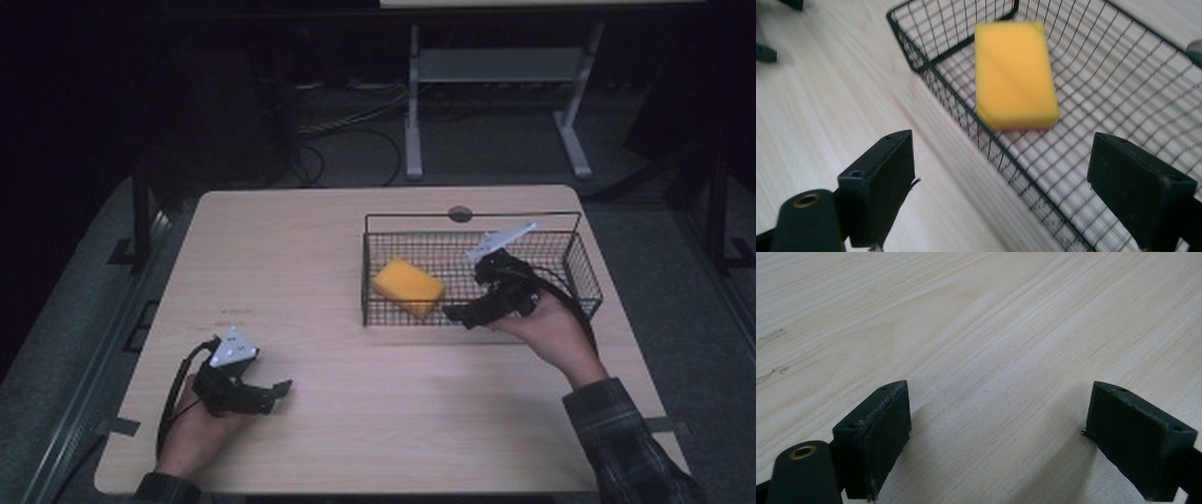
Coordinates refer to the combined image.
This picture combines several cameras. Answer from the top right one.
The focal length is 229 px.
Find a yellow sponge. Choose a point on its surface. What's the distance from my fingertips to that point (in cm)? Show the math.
Where the fingertips would meet: at (996, 143), depth ≈ 11.2 cm
Yellow sponge: at (1014, 73), depth ≈ 20.4 cm
Ahead = object depth − fingertip depth = 20.4 − 11.2 = 9.2 cm
Right of the fingertips ≈ 2.3 cm
Down from the fingertips ≈ -5.5 cm
Distance = √(ahead² + right² + down²) = √(9.2² + 2.3² + (-5.5)²) = 11.0 cm
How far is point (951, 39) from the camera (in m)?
0.262
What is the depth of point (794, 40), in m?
0.270
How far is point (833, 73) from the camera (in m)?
0.249
